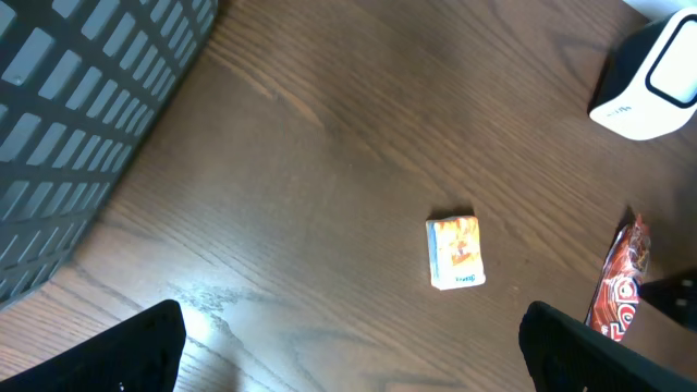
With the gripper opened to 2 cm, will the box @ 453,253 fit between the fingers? No
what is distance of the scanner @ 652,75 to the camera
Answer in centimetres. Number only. 38.1
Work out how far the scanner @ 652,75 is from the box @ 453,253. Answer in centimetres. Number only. 29.2
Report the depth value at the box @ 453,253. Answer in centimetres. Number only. 37.8
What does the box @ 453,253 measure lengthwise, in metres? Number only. 0.077
